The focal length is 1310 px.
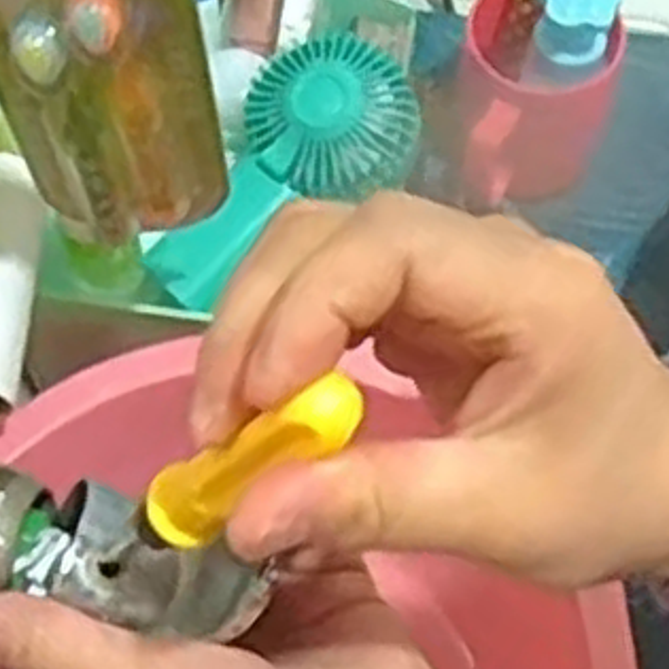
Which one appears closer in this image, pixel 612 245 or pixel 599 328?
pixel 599 328

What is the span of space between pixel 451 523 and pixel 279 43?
480 millimetres

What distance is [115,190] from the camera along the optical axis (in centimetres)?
45.2

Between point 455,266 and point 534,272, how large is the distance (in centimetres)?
1.7

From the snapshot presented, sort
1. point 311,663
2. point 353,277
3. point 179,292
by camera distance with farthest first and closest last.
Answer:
point 179,292
point 311,663
point 353,277

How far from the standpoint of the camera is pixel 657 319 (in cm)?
70.3

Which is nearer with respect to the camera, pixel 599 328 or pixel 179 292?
pixel 599 328

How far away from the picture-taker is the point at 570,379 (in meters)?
0.248

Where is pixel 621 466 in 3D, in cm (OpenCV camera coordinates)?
(5.8, 2.6, 25.9)

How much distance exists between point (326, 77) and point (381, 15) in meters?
0.182

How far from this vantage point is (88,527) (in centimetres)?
35.2

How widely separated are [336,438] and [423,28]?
1.799 ft

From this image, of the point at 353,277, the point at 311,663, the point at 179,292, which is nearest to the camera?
the point at 353,277

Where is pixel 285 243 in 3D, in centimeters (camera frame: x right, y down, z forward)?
(-0.9, -1.8, 25.5)

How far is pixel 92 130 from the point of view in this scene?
42.9cm

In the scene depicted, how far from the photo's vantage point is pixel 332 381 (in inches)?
9.64

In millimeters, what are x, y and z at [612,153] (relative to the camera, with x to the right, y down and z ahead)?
(158, -102, 729)

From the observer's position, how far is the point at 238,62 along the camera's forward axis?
61.0 cm

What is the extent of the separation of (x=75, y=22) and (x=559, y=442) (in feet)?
0.648

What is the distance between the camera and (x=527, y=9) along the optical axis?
663 mm

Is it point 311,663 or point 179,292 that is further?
point 179,292

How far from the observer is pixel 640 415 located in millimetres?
260

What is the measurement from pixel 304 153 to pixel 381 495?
0.337 meters
